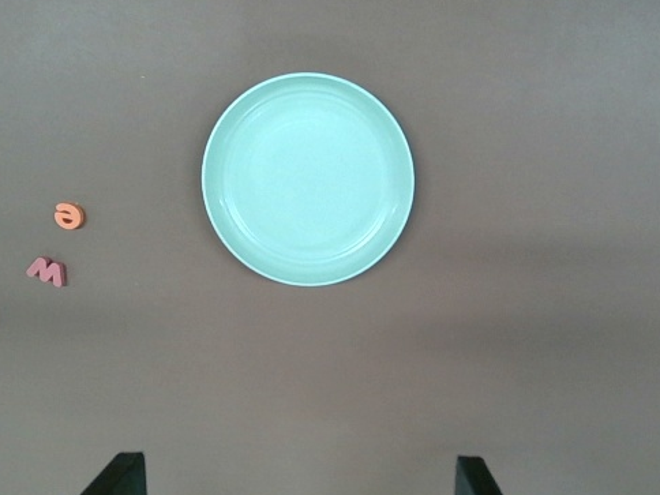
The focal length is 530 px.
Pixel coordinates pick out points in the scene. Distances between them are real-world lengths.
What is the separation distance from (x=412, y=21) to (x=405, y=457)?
46.4cm

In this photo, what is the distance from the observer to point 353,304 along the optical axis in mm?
553

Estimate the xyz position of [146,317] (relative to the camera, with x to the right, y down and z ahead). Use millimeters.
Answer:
(-194, 74, 558)

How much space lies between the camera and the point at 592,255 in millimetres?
540

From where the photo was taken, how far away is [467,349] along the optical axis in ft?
1.857

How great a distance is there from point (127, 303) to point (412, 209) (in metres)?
0.311

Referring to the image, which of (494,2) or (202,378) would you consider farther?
(202,378)

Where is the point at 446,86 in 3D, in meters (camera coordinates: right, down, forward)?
(0.110, -0.151, 0.501)

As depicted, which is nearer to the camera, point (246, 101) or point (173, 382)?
point (246, 101)

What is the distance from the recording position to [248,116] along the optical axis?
498 millimetres

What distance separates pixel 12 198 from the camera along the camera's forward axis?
0.527 meters

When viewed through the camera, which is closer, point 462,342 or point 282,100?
point 282,100

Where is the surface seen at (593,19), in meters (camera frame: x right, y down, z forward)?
(0.242, -0.209, 0.487)

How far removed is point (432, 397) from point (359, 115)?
12.39 inches

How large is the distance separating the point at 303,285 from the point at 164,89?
22.6 cm

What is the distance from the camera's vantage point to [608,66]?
1.629ft

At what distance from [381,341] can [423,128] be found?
224 mm

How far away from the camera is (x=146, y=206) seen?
529mm

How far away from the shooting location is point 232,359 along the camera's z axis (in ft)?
1.868

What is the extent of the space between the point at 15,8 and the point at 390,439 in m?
0.569

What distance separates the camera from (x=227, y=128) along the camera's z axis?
1.614 feet
